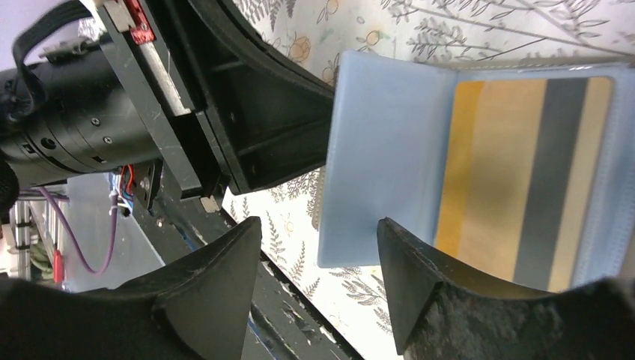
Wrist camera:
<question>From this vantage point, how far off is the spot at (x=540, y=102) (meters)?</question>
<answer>approx. 0.127 m</answer>
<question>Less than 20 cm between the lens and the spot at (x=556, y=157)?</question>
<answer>yes</answer>
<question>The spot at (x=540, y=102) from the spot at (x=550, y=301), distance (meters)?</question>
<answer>approx. 0.114 m</answer>
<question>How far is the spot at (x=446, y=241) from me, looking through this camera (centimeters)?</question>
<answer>approx. 16.0 cm</answer>
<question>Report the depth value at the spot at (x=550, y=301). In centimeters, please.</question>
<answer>approx. 4.1 cm</answer>
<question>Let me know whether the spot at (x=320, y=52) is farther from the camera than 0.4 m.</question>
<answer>no</answer>
